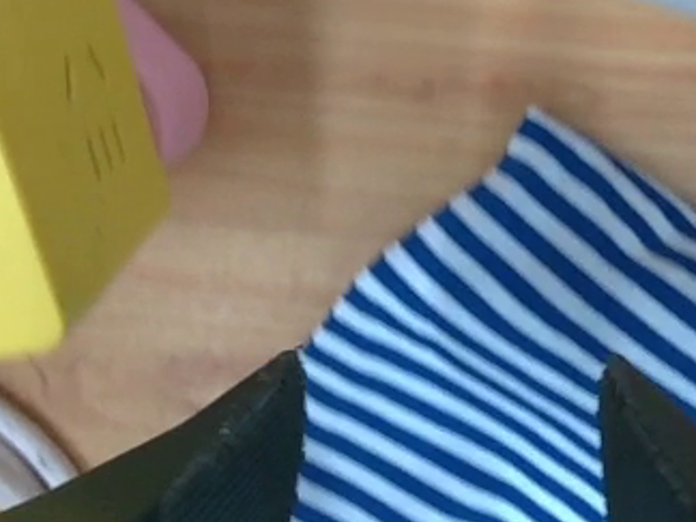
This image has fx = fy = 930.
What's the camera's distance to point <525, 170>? 8 in
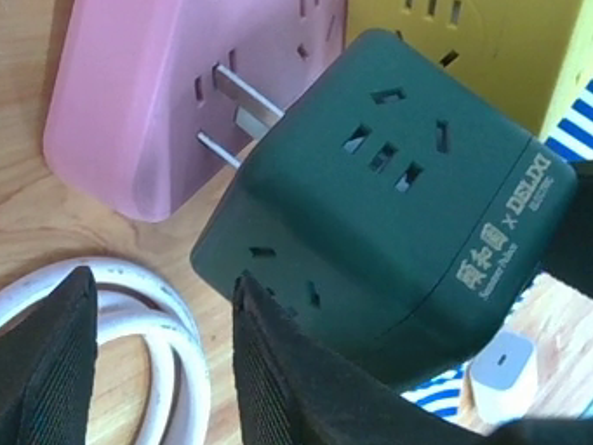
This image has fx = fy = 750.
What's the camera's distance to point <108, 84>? 6 in
